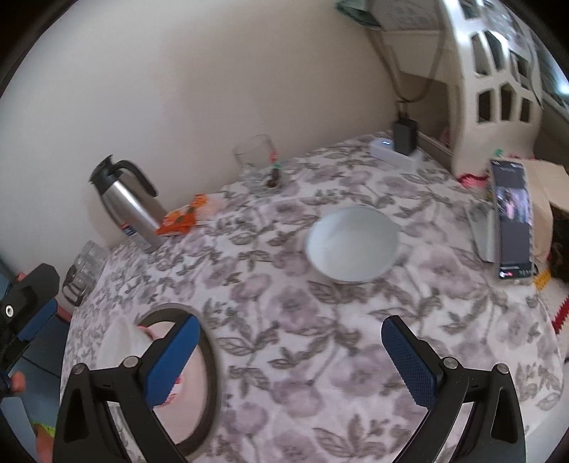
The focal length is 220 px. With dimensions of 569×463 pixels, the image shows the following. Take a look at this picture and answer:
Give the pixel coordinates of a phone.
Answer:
(512, 217)

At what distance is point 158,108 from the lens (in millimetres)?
394

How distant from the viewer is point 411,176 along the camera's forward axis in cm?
35.5

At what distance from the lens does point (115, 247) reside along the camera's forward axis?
2.138 feet

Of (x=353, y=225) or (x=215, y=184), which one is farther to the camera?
(x=215, y=184)

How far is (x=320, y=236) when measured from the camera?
0.946ft

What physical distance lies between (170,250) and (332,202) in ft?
1.266

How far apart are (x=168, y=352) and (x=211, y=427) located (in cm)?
16.7

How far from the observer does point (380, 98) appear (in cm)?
44.4

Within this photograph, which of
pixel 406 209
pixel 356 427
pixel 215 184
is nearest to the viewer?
pixel 356 427

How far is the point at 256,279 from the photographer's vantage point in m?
0.336

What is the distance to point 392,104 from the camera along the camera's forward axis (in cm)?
45.3

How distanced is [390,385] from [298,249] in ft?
0.772

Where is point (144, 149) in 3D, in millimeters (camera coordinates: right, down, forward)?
(-396, -280, 460)

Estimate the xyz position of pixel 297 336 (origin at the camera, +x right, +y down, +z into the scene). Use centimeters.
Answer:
(1.2, 10.6, 26.0)

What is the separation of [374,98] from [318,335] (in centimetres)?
57.7

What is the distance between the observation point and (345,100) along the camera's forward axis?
452 mm

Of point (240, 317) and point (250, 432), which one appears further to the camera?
point (240, 317)
